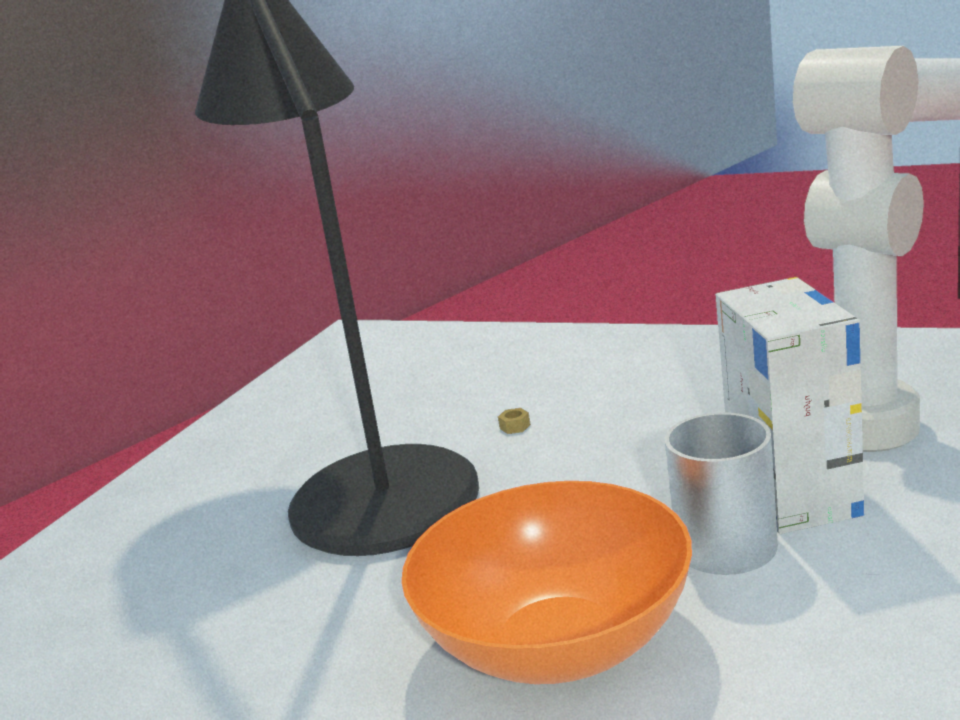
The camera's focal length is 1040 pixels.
<question>Let me know the depth of the nut at 514,420.</question>
<answer>96.3 centimeters</answer>
<question>Let me know the depth of pixel 595,68.</question>
<answer>449.4 centimeters</answer>
<question>Let me know the depth of the mug at 724,490.</question>
<answer>69.2 centimeters</answer>
<question>Let me know the depth of the bowl at 549,579.</question>
<answer>73.1 centimeters</answer>
<question>Let me know the depth of pixel 827,556.</question>
<answer>71.9 centimeters</answer>
<question>Let me know the depth of the box at 798,395.</question>
<answer>71.2 centimeters</answer>
